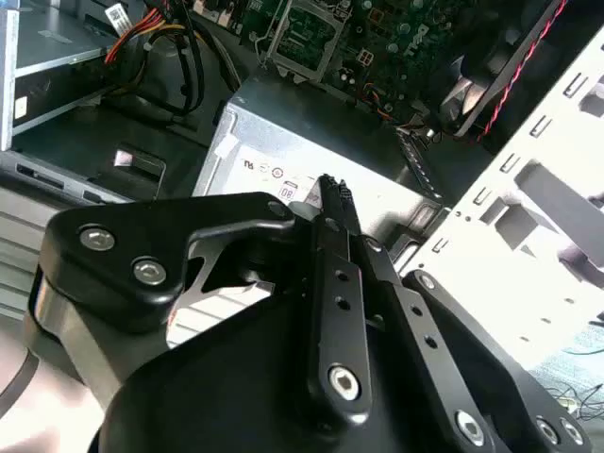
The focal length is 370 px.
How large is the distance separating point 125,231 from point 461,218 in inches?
7.30

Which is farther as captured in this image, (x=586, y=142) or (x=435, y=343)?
(x=586, y=142)

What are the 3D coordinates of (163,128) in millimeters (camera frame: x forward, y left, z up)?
(361, 134, 93)

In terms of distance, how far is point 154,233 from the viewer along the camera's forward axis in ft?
0.277

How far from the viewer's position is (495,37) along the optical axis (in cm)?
20.8

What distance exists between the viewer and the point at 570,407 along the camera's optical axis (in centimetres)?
203.6

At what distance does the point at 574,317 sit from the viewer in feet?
1.598

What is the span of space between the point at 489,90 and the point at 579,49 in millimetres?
39

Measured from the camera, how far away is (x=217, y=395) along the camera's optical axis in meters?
0.060

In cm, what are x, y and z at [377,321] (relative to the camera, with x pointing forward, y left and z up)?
(9.6, -2.0, -2.5)

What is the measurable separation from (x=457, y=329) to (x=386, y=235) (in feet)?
0.461

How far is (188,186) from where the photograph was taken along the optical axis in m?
0.292

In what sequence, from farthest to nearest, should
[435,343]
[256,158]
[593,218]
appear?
[593,218]
[256,158]
[435,343]

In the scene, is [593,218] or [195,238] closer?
[195,238]

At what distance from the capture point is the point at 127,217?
8.5 centimetres

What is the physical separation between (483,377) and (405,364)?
1.04 inches

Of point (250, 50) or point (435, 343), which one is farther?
point (250, 50)

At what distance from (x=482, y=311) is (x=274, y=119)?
0.413 meters

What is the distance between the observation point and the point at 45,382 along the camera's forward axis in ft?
1.312

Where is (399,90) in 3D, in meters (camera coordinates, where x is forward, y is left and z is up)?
(0.324, -0.086, 0.117)

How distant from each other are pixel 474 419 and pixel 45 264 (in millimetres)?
86

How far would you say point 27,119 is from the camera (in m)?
0.228

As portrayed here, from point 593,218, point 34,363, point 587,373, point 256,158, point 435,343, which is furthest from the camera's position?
point 587,373
